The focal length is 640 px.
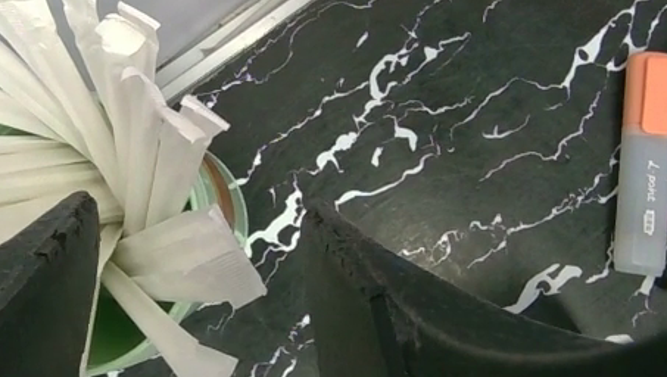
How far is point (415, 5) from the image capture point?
38.3 cm

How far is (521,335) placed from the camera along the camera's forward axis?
0.078 meters

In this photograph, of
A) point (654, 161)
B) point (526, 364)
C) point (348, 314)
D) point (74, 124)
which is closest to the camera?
point (526, 364)

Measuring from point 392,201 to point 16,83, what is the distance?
0.754ft

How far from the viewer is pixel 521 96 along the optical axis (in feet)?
1.252

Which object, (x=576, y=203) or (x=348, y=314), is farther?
(x=576, y=203)

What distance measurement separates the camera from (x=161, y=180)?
0.193 meters

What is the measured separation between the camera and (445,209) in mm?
377

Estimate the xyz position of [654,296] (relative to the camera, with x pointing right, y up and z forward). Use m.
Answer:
(0.165, -0.056, 0.379)

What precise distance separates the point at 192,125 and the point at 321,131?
0.211m

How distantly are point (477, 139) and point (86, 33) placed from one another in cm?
25.6

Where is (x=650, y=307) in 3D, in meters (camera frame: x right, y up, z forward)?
(0.163, -0.061, 0.379)

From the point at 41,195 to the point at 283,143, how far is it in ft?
0.578

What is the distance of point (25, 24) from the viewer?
6.64 inches

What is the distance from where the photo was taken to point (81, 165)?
0.766 feet

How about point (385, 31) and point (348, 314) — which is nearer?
point (348, 314)

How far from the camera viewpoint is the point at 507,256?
378 mm

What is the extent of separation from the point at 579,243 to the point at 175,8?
0.257 m

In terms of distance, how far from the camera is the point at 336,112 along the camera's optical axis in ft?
1.241

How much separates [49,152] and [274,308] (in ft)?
0.608

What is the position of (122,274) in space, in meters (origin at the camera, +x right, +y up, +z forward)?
(-0.071, -0.029, 0.209)

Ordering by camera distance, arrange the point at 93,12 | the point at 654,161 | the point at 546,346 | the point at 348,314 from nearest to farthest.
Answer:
the point at 546,346, the point at 348,314, the point at 93,12, the point at 654,161
